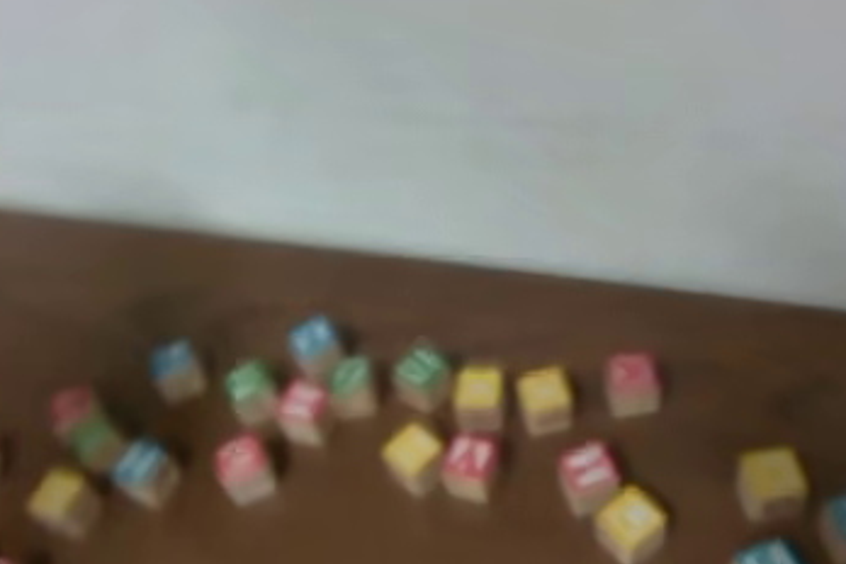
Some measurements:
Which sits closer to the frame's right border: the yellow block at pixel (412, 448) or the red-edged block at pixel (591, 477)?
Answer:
The red-edged block
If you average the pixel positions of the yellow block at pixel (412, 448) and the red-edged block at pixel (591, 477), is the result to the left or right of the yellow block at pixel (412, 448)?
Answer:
Right
